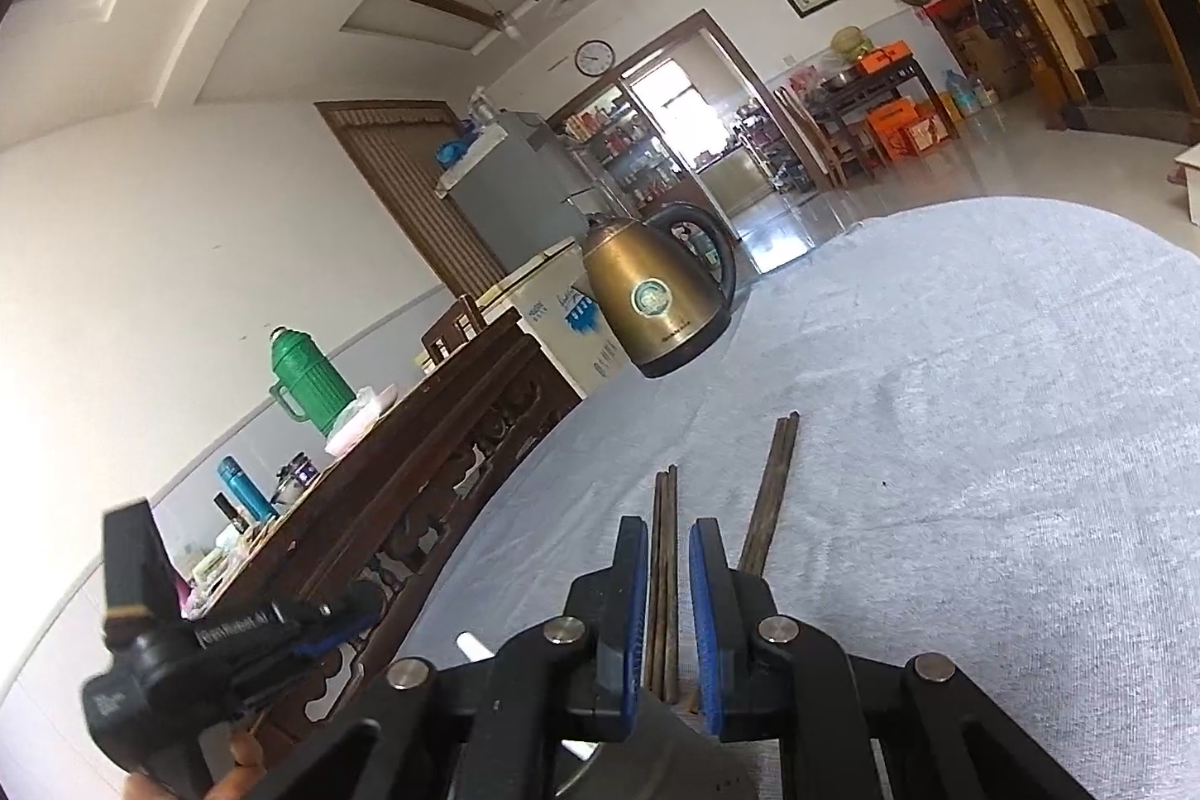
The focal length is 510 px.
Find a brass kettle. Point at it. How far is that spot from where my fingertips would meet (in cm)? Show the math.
Where the fingertips would meet: pixel (662, 538), depth ≈ 12.9 cm
Brass kettle: pixel (657, 294), depth ≈ 65.7 cm
Ahead = object depth − fingertip depth = 65.7 − 12.9 = 52.8 cm
Right of the fingertips ≈ -0.3 cm
Down from the fingertips ≈ -17.2 cm
Total distance = √(ahead² + right² + down²) = √(52.8² + (-0.3)² + (-17.2)²) = 55.5 cm
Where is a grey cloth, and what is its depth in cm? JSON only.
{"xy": [1038, 481], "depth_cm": 19.8}
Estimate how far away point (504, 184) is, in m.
2.810
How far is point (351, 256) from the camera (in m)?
2.005
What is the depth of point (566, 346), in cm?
201.9
